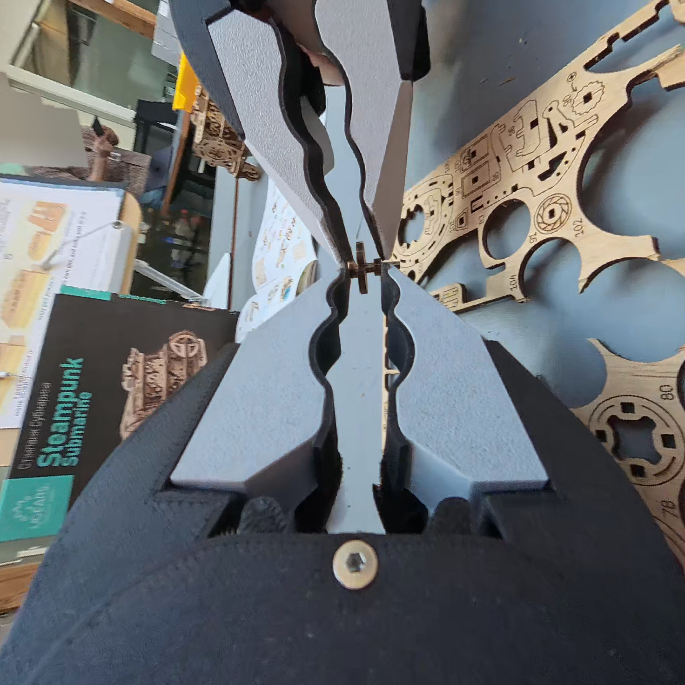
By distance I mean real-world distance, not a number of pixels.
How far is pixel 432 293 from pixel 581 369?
0.07 metres

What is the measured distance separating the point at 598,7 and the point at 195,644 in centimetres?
19.3

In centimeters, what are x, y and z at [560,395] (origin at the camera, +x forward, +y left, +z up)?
(11.6, -7.0, -1.6)

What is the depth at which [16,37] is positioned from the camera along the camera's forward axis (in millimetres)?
4177

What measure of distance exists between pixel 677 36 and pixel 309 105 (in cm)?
12.8

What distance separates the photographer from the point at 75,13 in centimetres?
460.2

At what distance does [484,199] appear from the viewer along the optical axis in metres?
0.14

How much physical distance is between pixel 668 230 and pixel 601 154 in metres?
0.03

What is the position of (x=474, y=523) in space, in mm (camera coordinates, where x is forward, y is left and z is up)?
(65, -23, -30)

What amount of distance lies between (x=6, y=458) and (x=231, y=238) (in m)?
0.35

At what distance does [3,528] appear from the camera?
29.8 cm

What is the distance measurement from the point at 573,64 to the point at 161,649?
6.68 inches

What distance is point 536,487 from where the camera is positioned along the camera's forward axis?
0.211ft

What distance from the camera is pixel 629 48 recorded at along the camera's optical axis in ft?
0.33

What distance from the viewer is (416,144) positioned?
0.19 m

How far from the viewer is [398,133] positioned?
126mm

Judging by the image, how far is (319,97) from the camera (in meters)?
0.16

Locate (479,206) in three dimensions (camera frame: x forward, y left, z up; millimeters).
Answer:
(142, -56, 56)
